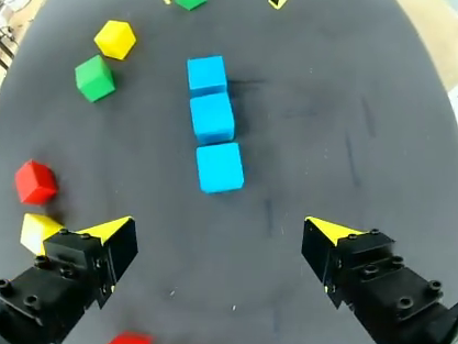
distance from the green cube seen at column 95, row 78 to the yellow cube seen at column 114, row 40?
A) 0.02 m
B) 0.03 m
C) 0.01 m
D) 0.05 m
D
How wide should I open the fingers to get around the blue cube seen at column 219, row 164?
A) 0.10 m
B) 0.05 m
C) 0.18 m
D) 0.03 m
D
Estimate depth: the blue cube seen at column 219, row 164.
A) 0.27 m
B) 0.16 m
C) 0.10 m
B
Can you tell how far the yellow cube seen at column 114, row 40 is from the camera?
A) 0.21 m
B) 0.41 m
A
